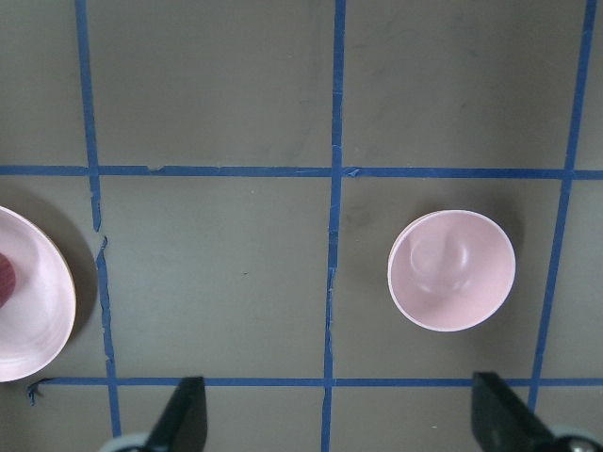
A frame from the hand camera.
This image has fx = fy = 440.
To center on the apple, the arm must translate left.
Taken left-right from the claw, the bowl @ <39, 313> is located 29 cm left.
Measured along the approach axis, the fingertips are short of the apple by 27 cm.
In the pointing direction, the distance still to close between the jaws and the bowl @ <39, 313> is 29 cm.
